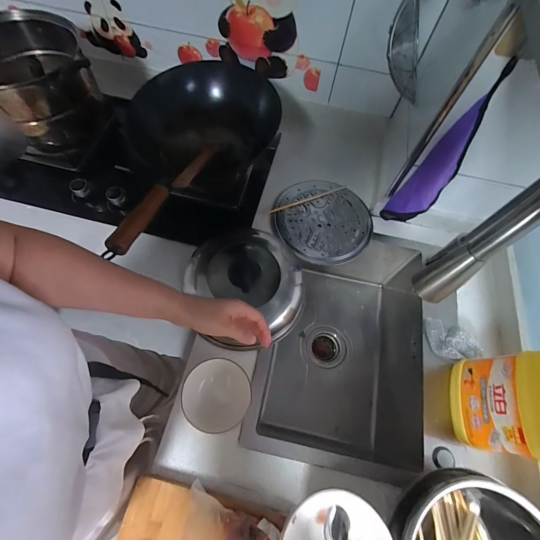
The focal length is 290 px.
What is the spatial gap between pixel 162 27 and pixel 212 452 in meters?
0.973

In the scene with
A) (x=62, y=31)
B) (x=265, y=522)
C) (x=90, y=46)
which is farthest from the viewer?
(x=90, y=46)

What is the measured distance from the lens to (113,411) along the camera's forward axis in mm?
397

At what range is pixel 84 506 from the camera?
0.339 metres

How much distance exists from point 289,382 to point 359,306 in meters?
0.291

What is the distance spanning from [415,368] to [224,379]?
0.518m

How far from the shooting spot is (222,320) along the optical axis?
372 millimetres

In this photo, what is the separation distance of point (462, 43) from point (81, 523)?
1.071 meters

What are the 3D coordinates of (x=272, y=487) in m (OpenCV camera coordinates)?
(0.004, 0.364, 0.484)

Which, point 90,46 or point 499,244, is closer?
point 499,244

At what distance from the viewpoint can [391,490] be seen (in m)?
0.490

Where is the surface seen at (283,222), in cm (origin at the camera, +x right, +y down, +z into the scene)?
(3.2, -11.5, 69.3)

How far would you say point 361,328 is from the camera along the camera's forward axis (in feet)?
2.693

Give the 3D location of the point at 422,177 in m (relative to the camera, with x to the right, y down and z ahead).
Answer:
(0.305, -0.184, 0.576)

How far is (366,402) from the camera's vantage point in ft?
2.406

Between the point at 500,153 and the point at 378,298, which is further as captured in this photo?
the point at 378,298

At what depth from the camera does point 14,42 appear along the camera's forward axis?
0.632 metres

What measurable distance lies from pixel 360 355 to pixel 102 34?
3.531ft

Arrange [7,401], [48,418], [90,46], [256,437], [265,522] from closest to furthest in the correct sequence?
1. [7,401]
2. [48,418]
3. [265,522]
4. [256,437]
5. [90,46]

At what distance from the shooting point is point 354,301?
0.843 metres

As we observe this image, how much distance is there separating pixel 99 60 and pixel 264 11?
1.605ft

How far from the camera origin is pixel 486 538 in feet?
1.427
